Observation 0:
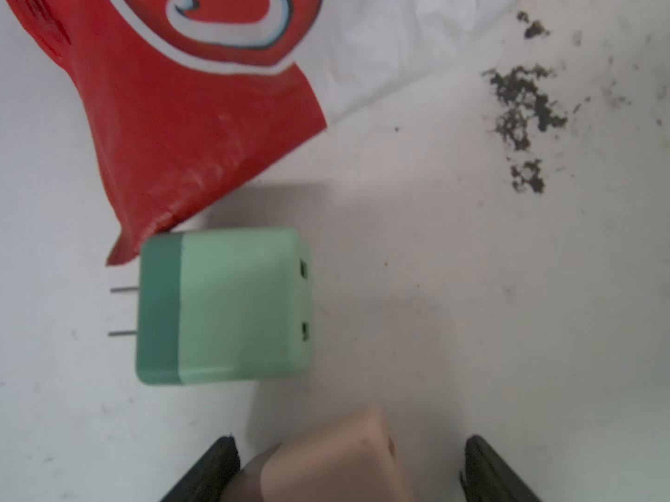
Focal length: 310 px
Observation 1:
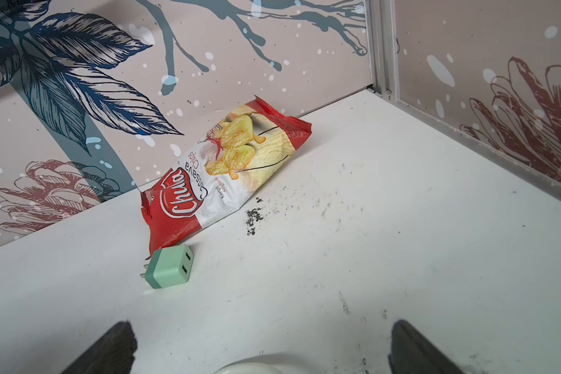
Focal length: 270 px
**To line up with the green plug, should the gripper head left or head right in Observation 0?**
left

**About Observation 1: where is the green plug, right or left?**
left

